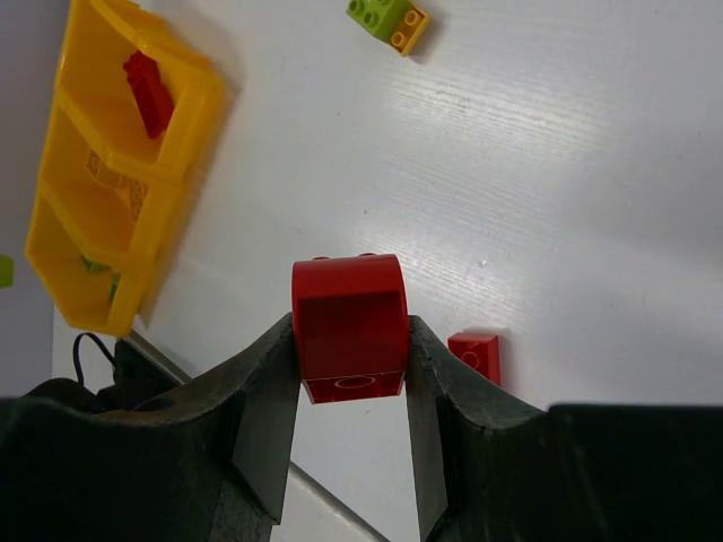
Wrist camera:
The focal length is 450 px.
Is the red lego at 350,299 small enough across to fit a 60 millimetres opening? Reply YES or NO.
YES
